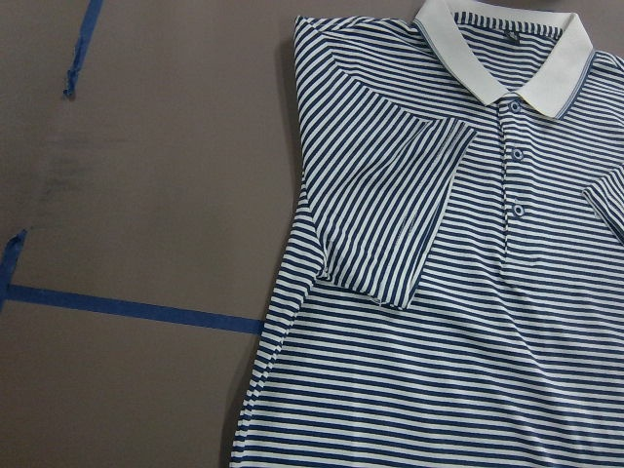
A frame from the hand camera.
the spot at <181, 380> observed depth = 0.299 meters
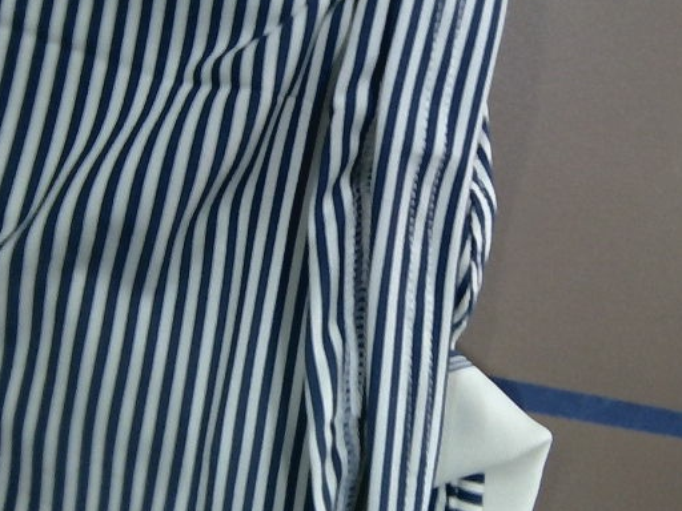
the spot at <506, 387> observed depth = 0.205 meters
